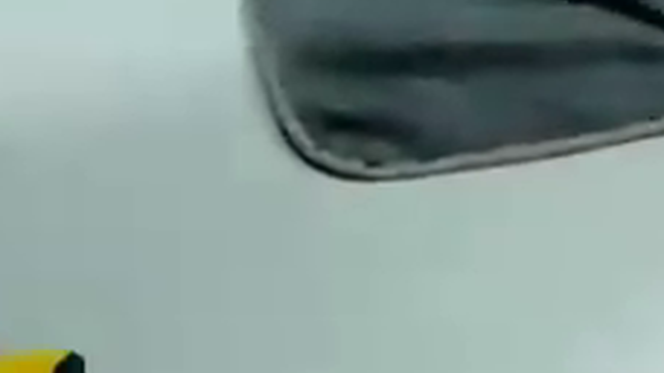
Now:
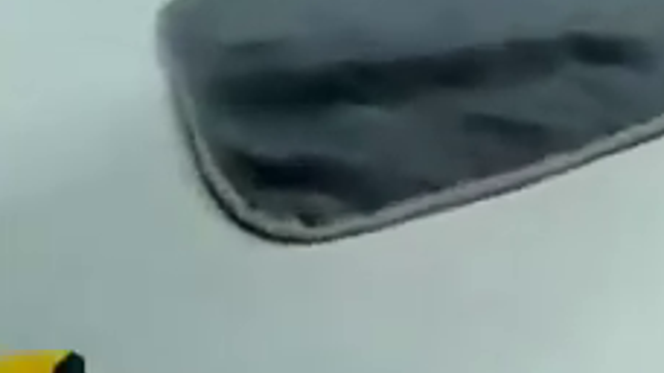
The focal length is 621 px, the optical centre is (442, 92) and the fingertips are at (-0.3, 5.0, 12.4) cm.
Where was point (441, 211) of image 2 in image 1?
[493, 167]
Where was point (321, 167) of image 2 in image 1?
[387, 121]
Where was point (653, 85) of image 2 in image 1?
out of view
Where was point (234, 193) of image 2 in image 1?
[304, 135]
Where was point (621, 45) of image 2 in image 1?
out of view
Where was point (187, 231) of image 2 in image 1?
[254, 168]
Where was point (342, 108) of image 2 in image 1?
[411, 78]
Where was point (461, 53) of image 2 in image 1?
[528, 44]
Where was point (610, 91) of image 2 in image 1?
[661, 84]
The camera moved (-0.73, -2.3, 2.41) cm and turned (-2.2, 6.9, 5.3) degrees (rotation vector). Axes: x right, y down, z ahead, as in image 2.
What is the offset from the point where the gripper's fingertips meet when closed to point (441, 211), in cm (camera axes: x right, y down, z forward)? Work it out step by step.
Same point in image 1: (493, 167)
Lens distortion: small
Without the rotation = (493, 167) rotated by (2.2, -6.9, -5.3) degrees = (424, 141)
Parallax in y = 141 - 211 = -70 px
Pixels from centre = 141 - 92 = 49 px
Depth = (focal length · move down - pixels from centre · move ahead) / parallax = (621 · (-2.3) - 49 · 2.41) / (-70) = (-1428.3 - 118.09) / (-70) = -1546.39 / (-70) = 22.1 cm
Right of the camera = (x - centre x) · depth / focal length = (441 - 442) · 22.1 / 621 = 0.0 cm
Down from the camera = (y - centre y) · depth / focal length = (211 - 92) · 22.1 / 621 = 4.2 cm
Offset = (right, down, depth) - fingertips = (0.0, 4.2, 22.1) - (-0.3, 5.0, 12.4) = (0.3, -0.8, 9.7) cm
Between the fingers? no
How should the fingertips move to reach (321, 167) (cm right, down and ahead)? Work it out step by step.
Same point in image 1: (387, 121)
Lens distortion: small
Without the rotation = (387, 121) rotated by (2.2, -6.9, -5.3) degrees = (313, 106)
Parallax in y = 106 - 167 = -61 px
Pixels from centre = 106 - 92 = 14 px
Depth = (focal length · move down - pixels from centre · move ahead) / parallax = (621 · (-2.3) - 14 · 2.41) / (-61) = (-1428.3 - 33.74) / (-61) = -1462.04 / (-61) = 24.0 cm
Right of the camera = (x - centre x) · depth / focal length = (321 - 442) · 24.0 / 621 = -4.7 cm
Down from the camera = (y - centre y) · depth / focal length = (167 - 92) · 24.0 / 621 = 2.9 cm
Offset = (right, down, depth) - fingertips = (-4.7, 2.9, 24.0) - (-0.3, 5.0, 12.4) = (-4.4, -2.1, 11.6) cm
Between the fingers? no
